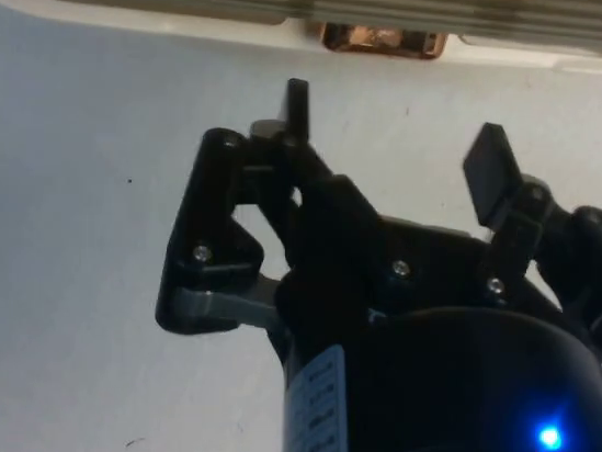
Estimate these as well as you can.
Question: What is the distance between the camera and the handle at [383, 40]? No need to be exact.
Answer: The camera is 374 mm from the handle at [383, 40].

Question: Which object has the greater depth, the surface at [27, 100] or the surface at [156, 398]?
Answer: It's the surface at [156, 398].

Question: Which is closest to the camera between the surface at [236, 70] and the surface at [47, 360]?
Answer: Should be the surface at [236, 70].

